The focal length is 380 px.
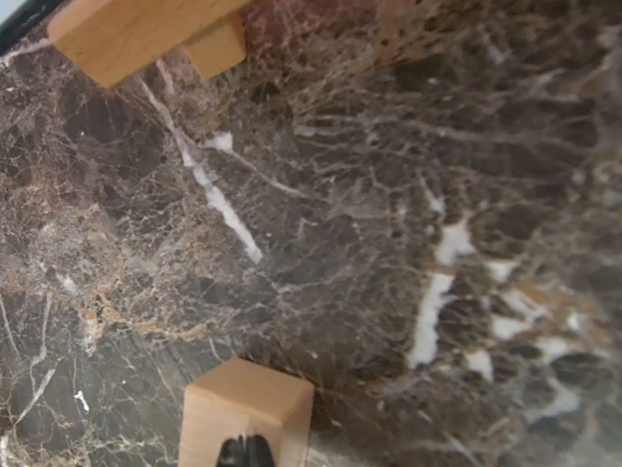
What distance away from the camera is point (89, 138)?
155mm

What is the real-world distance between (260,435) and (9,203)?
0.582 ft

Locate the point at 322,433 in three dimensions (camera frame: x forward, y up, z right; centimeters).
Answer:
(12.1, -5.8, 0.3)

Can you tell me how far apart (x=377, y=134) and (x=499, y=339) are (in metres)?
0.060

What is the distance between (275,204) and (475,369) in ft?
0.232

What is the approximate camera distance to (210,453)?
0.330 ft

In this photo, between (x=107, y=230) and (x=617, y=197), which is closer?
(x=617, y=197)

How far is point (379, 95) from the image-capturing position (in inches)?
4.62

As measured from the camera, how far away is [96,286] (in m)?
0.153

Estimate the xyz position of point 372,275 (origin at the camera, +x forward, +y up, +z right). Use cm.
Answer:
(11.7, -1.1, 1.7)

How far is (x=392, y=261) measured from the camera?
0.116 meters

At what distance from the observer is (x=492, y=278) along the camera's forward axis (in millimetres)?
108

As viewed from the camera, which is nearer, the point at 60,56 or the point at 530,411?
the point at 530,411

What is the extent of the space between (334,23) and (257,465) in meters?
0.115

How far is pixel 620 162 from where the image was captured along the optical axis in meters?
0.101

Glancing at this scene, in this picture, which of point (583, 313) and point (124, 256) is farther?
point (124, 256)

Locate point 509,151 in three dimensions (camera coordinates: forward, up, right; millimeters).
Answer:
(107, 19, 48)

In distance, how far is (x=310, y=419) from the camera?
0.396 ft

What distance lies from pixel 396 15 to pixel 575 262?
0.247ft

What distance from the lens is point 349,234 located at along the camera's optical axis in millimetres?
119

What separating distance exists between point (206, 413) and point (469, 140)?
98mm
